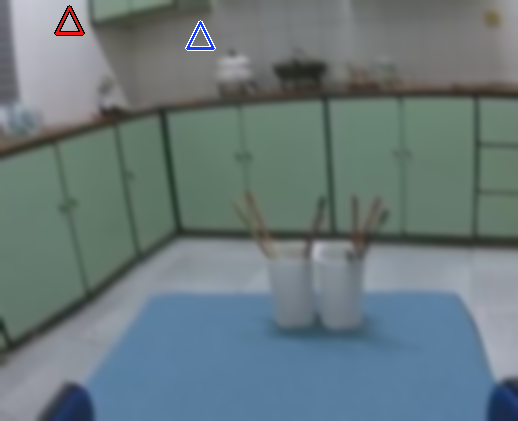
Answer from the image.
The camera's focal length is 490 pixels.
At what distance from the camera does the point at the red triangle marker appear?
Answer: around 2.72 metres
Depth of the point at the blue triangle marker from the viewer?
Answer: around 3.12 metres
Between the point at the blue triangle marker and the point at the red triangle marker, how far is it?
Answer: around 0.88 metres
